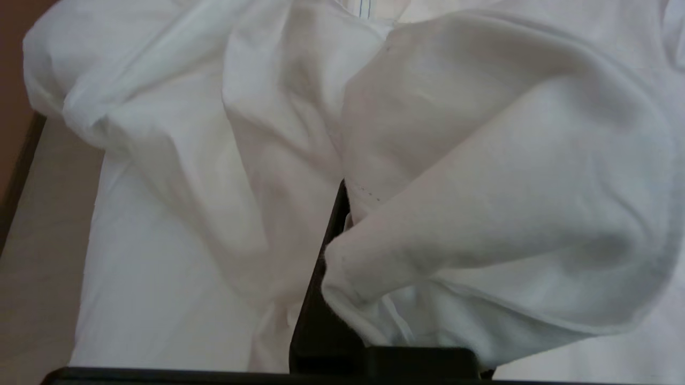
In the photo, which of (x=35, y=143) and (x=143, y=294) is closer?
(x=143, y=294)

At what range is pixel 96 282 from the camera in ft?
0.928

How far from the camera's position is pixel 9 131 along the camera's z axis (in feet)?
4.307

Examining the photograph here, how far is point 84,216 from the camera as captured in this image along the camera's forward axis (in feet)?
3.866

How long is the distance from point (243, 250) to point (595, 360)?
0.271m

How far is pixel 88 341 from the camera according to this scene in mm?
257

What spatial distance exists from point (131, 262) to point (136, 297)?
3.5 cm

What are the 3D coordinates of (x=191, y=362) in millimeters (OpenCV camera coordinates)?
(-107, 115, 237)

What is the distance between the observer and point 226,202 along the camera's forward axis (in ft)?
0.990

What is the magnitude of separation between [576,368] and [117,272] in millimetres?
359

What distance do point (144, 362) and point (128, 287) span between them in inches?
2.59

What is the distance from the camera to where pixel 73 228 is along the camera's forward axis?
115.3 centimetres

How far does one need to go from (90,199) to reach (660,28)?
60.84 inches

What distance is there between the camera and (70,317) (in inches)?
37.17

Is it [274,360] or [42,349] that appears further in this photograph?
[42,349]

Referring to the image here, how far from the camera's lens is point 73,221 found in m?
1.174

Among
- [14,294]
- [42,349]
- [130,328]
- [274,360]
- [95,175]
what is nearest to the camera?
[274,360]

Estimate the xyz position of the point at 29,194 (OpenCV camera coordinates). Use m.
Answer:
(-1.177, -0.004, 1.263)

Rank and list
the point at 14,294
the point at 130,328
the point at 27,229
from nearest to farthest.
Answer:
the point at 130,328, the point at 14,294, the point at 27,229

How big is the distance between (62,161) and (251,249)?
1.530 meters

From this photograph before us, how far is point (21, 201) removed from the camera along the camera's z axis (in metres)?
1.246

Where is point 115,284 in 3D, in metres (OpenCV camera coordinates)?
(-0.189, 0.072, 0.280)
